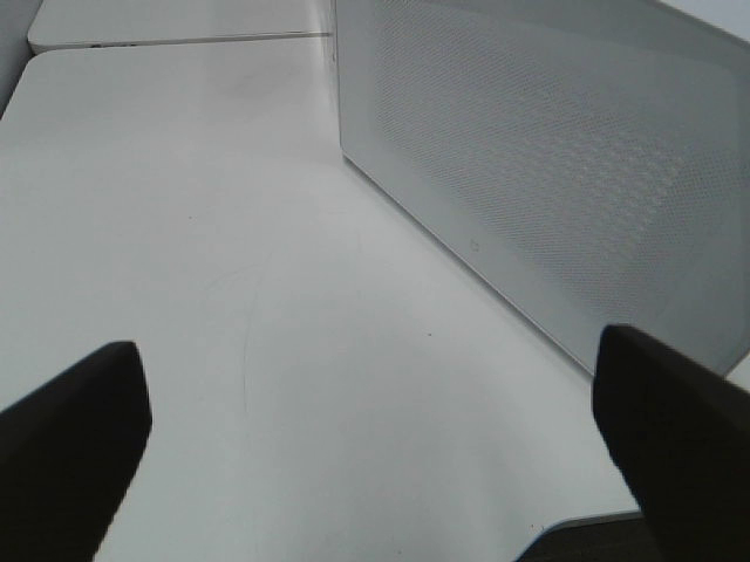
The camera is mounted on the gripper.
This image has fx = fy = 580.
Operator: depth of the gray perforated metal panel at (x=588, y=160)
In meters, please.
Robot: 0.32 m.
